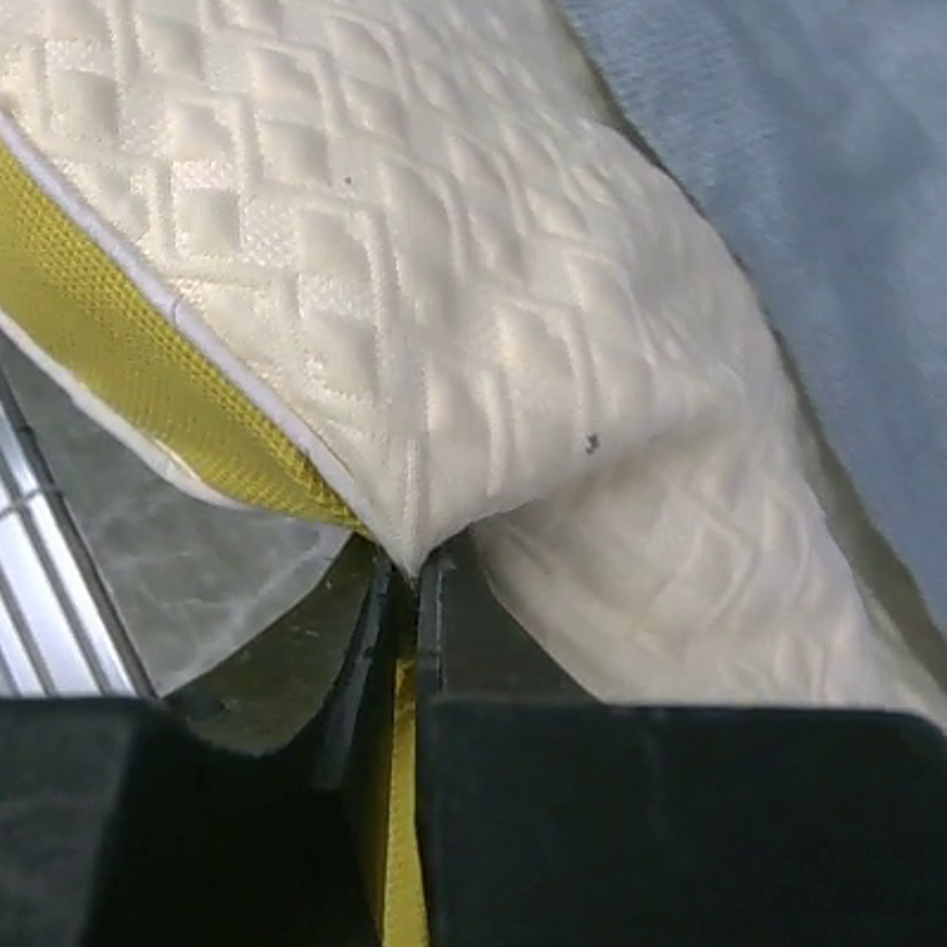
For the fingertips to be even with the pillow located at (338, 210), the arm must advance 20 mm.
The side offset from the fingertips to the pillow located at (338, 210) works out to 10 mm to the left.
